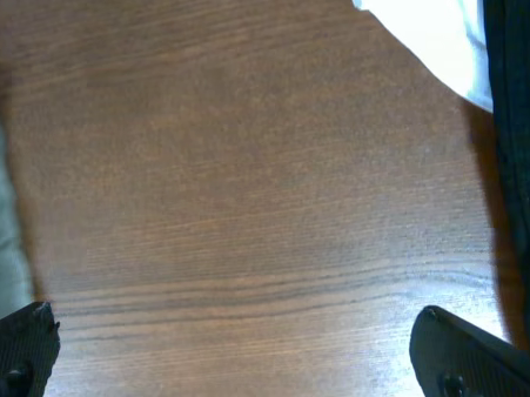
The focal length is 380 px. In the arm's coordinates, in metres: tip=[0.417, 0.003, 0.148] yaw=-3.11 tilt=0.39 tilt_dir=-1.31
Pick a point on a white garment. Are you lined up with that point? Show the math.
White garment: at (427, 5)
Spot straight below the gripper: (256, 224)
Offset right in the picture ≈ 0.101 m
Offset up in the picture ≈ 0.136 m
Picture right, in the arm's axes = (cos(yaw), sin(yaw)) = (cos(-3.11), sin(-3.11)) = (-1.000, -0.032)
Picture up, in the arm's axes = (-sin(yaw), cos(yaw)) = (0.032, -1.000)
Move = offset right × picture right + offset up × picture up = 0.101 × (-1.000, -0.032) + 0.136 × (0.032, -1.000) = (-0.097, -0.139) m
Goal = tip + move = (0.417, 0.003) + (-0.097, -0.139) = (0.320, -0.136) m
Distance to move = √((-0.097)² + (-0.139)²) = 0.169 m
Lined up (within 0.02 m)? 0.169 ≥ 0.02, so no
